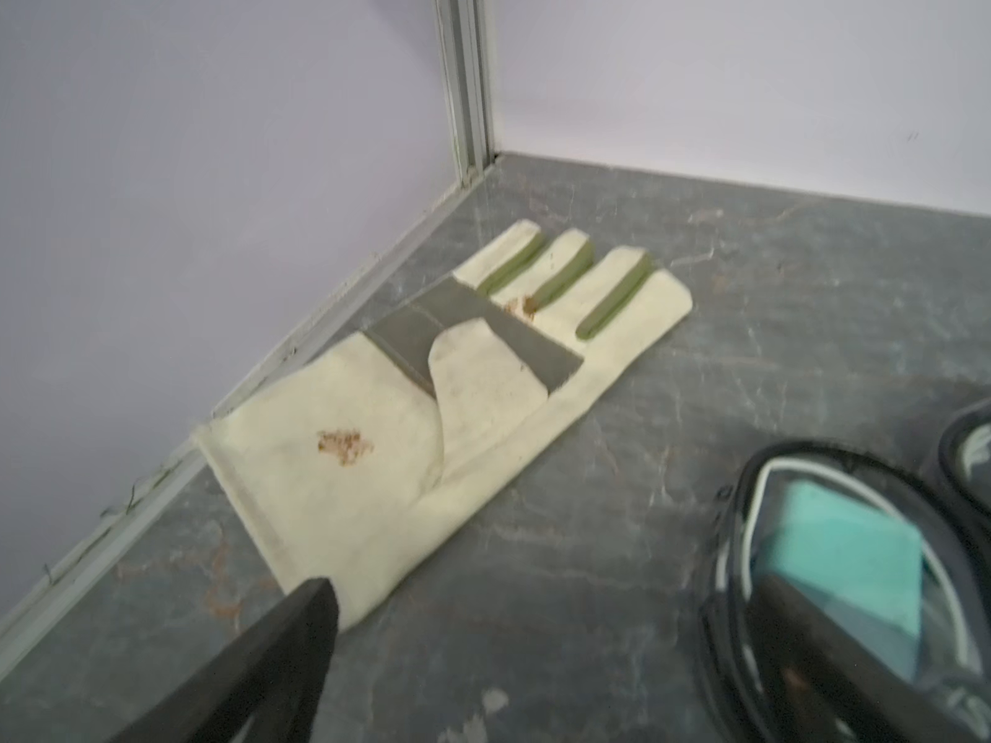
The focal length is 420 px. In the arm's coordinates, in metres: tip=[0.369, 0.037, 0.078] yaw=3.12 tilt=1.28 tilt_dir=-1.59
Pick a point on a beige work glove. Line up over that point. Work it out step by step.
Beige work glove: pixel (445, 412)
Where the gripper would land: (532, 678)
Error right in the image ≈ -0.042 m
Error up in the image ≈ 0.100 m
Image right, in the arm's axes = (cos(yaw), sin(yaw)) = (cos(3.12), sin(3.12)) = (-1.000, 0.022)
Image up, in the arm's axes = (-sin(yaw), cos(yaw)) = (-0.022, -1.000)
Move = error right * image right + error up * image up = -0.042 * (-1.000, 0.022) + 0.100 * (-0.022, -1.000) = (0.040, -0.101) m
Target = tip + move = (0.369, 0.037) + (0.040, -0.101) = (0.409, -0.064) m
Length of the move = sqrt(0.040^2 + (-0.101)^2) = 0.109 m
Lined up to begin with (within 0.02 m)? 0.109 >= 0.02, so no
